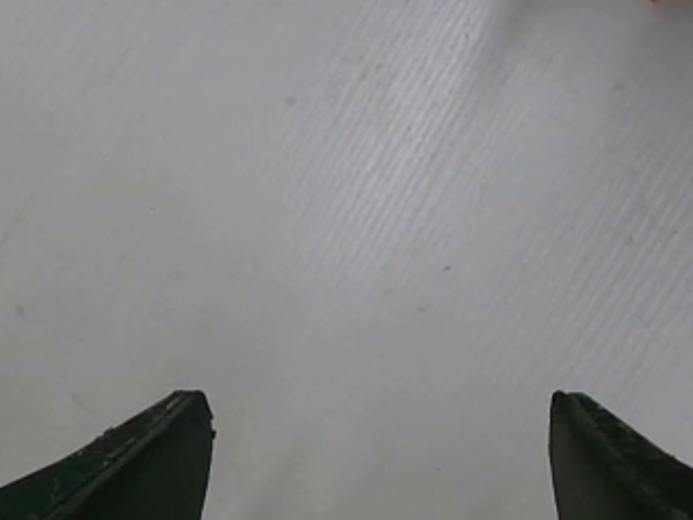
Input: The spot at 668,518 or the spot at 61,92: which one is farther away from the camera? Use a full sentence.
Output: Of the spot at 668,518 and the spot at 61,92, the camera is farther from the spot at 61,92.
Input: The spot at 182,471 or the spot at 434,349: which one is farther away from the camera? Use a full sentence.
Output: Of the spot at 182,471 and the spot at 434,349, the camera is farther from the spot at 434,349.
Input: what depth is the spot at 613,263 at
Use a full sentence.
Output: The depth of the spot at 613,263 is 0.267 m.
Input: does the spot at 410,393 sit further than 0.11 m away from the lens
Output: yes
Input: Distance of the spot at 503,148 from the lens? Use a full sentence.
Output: Judging by eye, the spot at 503,148 is 0.273 m from the camera.
